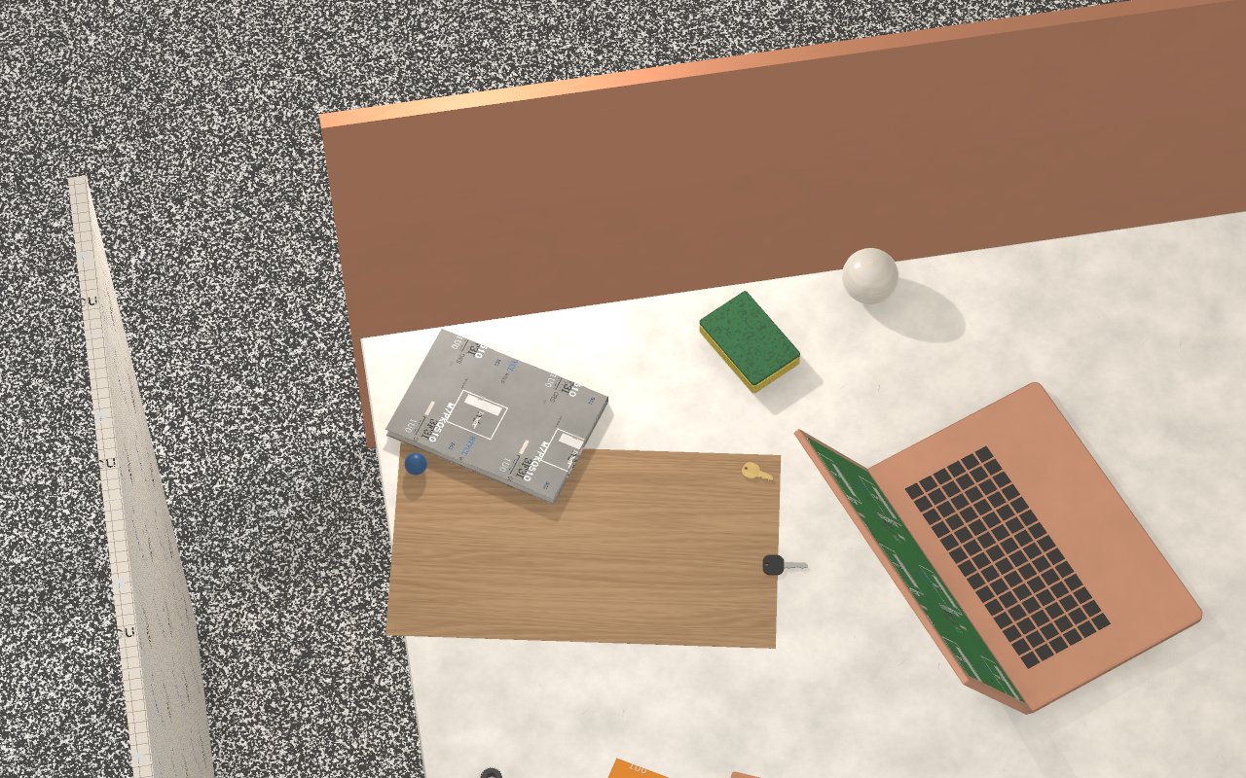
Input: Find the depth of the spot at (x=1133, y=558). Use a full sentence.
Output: In camera coordinates, the spot at (x=1133, y=558) has a depth of 4.63m.
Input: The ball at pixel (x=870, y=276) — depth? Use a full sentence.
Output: The camera depth at the ball at pixel (x=870, y=276) is 4.75m.
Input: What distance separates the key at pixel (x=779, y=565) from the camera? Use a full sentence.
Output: The distance between the lens and the key at pixel (x=779, y=565) is 4.64m.
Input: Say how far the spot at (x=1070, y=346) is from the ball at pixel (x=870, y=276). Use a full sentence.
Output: Measured point to point, the spot at (x=1070, y=346) and the ball at pixel (x=870, y=276) are 0.25m apart.
